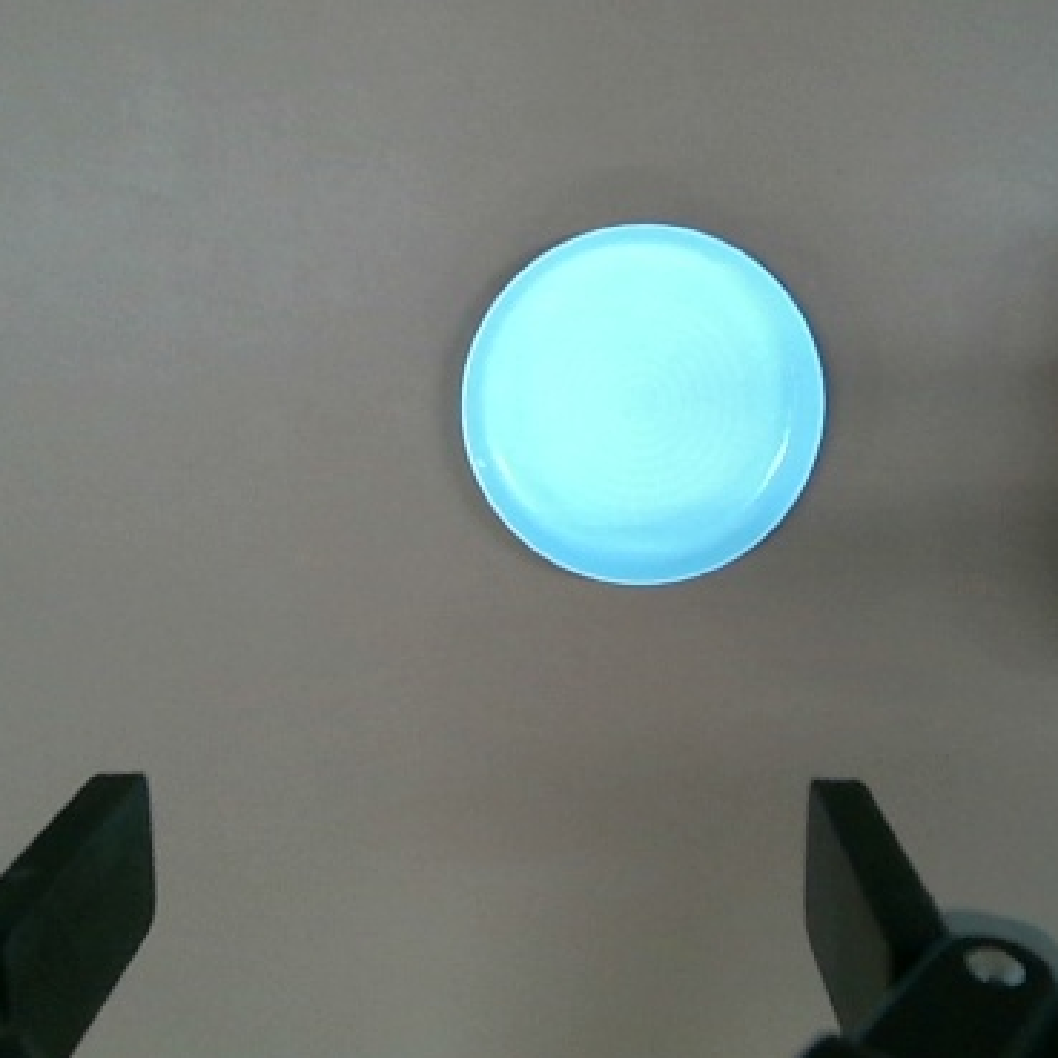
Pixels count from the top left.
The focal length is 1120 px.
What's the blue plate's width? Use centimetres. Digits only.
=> 18.7
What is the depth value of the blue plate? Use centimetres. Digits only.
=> 58.1
